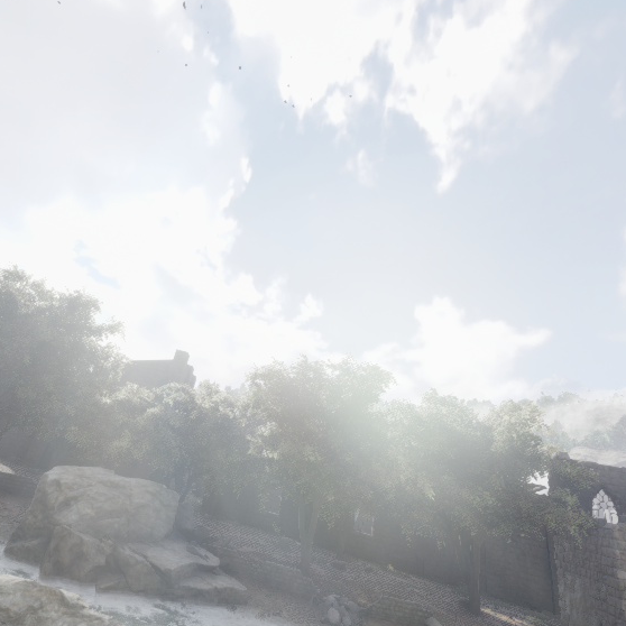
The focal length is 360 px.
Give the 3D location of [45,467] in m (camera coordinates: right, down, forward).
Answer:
(-24.26, 14.18, 30.99)

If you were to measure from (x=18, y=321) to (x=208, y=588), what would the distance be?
18303mm

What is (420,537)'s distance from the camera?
30.0 metres

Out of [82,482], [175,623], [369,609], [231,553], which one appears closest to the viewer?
[175,623]

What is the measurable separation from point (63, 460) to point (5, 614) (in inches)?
1237

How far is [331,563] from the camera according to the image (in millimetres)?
22491

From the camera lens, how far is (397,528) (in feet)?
99.7

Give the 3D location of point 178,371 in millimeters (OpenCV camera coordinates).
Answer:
(-14092, 6435, 36739)

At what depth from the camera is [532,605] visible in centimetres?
2760

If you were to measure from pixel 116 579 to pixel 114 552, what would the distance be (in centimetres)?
92

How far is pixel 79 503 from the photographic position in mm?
14224

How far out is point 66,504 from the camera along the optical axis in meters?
13.9

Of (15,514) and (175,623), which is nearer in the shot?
(175,623)

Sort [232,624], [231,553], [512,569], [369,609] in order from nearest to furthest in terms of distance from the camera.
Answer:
[232,624]
[369,609]
[231,553]
[512,569]

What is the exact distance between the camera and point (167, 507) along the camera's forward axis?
17677 mm

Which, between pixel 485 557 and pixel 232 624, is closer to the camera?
pixel 232 624

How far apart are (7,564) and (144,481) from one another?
5561mm

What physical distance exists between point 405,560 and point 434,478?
41.5 ft

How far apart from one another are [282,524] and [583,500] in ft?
74.1

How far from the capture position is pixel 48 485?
548 inches

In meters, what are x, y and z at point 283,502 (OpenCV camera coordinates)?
(-2.77, 17.37, 31.79)

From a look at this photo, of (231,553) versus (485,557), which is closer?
(231,553)

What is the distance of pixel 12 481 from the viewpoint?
735 inches
